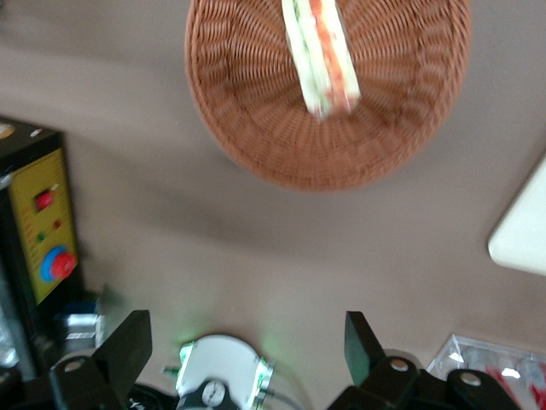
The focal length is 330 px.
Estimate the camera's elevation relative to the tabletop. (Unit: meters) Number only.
0.434
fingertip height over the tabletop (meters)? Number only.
0.322
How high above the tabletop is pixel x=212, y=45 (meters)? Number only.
0.030
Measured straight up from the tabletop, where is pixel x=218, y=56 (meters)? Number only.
0.021
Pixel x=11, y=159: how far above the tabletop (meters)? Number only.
0.100
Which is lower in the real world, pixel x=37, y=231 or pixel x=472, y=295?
pixel x=472, y=295
